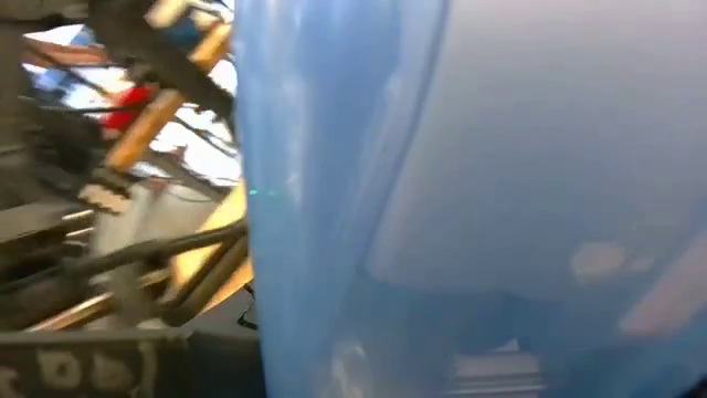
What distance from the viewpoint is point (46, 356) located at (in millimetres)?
34

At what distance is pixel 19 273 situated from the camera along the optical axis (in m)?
0.243

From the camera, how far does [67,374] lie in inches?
1.38

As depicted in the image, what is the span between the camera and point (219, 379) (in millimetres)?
40

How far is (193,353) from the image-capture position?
34 millimetres

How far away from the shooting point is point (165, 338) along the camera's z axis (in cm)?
3.5

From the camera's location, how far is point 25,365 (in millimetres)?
34
